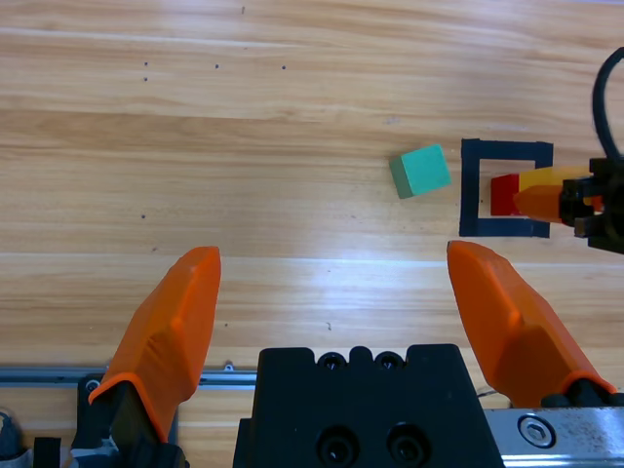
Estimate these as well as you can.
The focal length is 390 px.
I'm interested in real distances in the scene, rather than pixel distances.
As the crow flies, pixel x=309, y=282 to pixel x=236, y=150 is 6 inches.
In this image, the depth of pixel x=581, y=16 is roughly 16 inches.
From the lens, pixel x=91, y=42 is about 15 inches away.
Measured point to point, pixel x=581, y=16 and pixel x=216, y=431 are 23 inches apart.
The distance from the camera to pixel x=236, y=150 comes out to 15 inches.
